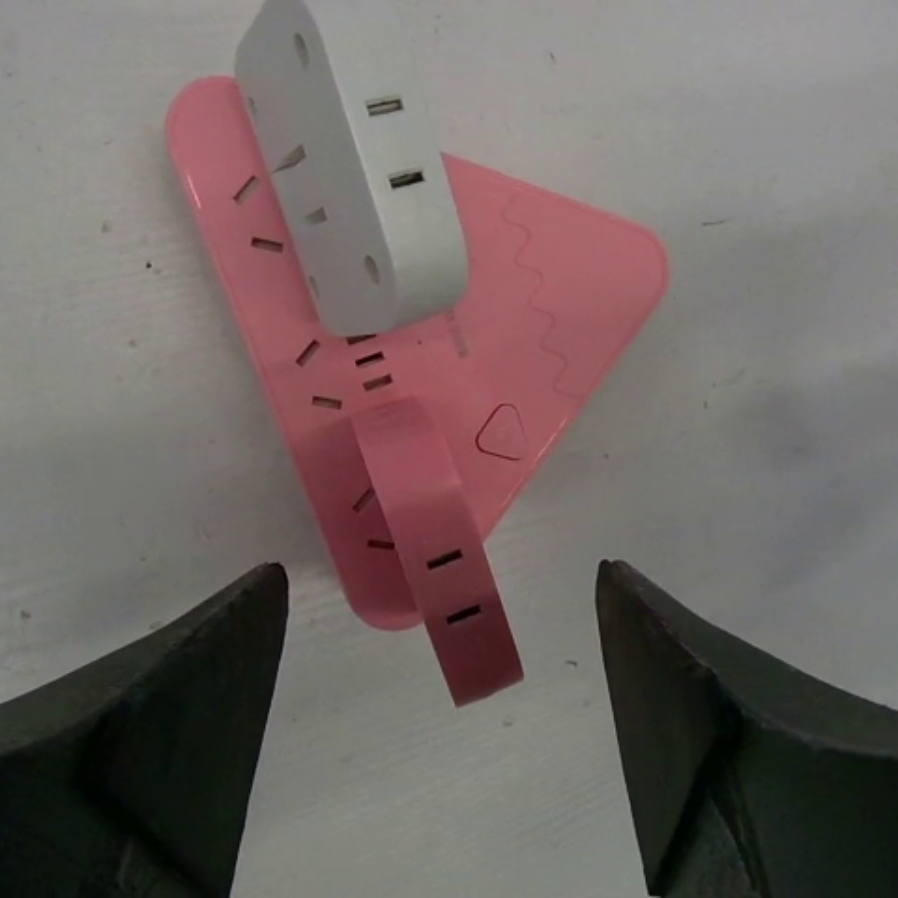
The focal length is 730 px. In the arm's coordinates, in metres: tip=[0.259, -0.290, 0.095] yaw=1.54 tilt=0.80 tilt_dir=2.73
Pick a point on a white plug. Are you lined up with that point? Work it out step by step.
White plug: at (324, 66)
Going straight down, the gripper lands at: (443, 575)
Offset right in the image ≈ -0.024 m
Offset up in the image ≈ 0.093 m
Image right, in the arm's axes = (cos(yaw), sin(yaw)) = (cos(1.54), sin(1.54)) = (0.031, 1.000)
Image up, in the arm's axes = (-sin(yaw), cos(yaw)) = (-1.000, 0.031)
Move = offset right × image right + offset up × image up = -0.024 × (0.031, 1.000) + 0.093 × (-1.000, 0.031) = (-0.094, -0.021) m
Target = tip + move = (0.259, -0.290) + (-0.094, -0.021) = (0.165, -0.311) m
Length of the move = √((-0.094)² + (-0.021)²) = 0.096 m
Lined up (within 0.02 m)? 0.096 ≥ 0.02, so no
